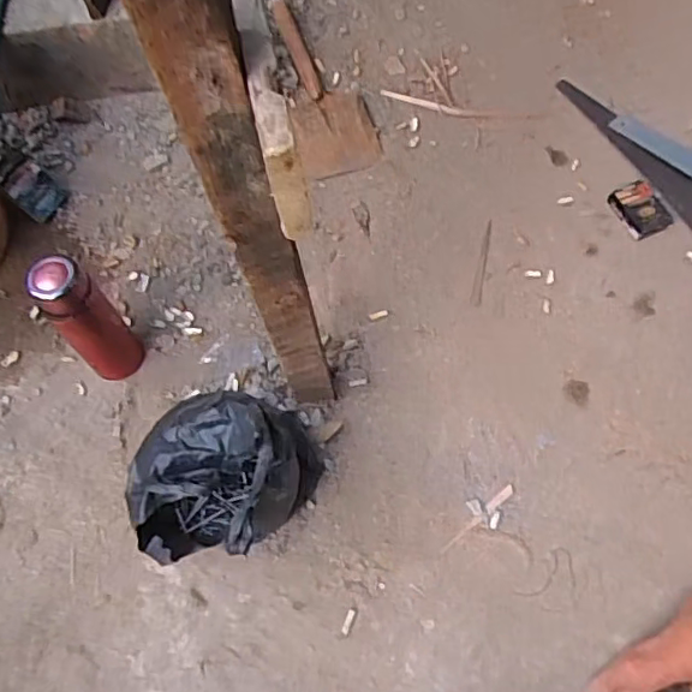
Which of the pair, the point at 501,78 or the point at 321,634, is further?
the point at 501,78

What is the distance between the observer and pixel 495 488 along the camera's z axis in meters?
0.94

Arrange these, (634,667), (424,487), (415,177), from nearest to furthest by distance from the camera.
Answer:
(634,667) → (424,487) → (415,177)

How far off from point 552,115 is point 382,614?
33.74 inches

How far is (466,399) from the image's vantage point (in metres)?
1.00

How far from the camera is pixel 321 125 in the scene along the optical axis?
3.894 feet

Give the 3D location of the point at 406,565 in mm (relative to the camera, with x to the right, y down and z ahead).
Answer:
(80, 289, 906)

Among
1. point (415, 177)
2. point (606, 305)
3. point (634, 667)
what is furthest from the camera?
point (415, 177)

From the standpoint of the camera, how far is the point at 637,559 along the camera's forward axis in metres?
0.90

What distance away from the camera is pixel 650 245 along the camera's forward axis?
1070 millimetres

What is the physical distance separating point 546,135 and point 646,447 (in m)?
0.55

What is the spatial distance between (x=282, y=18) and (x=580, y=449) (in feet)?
3.11

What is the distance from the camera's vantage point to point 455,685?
2.752 ft

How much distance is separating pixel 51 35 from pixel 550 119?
83.2 cm

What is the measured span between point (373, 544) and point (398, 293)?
0.38 meters

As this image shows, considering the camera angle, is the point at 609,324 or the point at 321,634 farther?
the point at 609,324

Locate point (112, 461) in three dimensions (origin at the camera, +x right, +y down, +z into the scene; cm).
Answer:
(-33.4, 16.6, 98.0)

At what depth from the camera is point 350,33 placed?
1.29m

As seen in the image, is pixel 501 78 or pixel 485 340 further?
pixel 501 78

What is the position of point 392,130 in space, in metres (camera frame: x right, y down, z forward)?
(0.081, -0.378, 1.202)

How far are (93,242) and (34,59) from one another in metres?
0.31

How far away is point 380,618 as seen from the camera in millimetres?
878

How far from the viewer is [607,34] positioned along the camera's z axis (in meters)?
1.26
